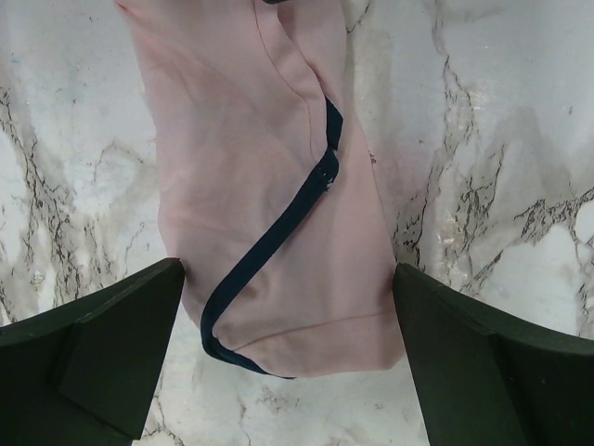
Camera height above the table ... 0.160 m
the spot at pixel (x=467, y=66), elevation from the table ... 0.000 m
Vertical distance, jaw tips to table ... 0.020 m
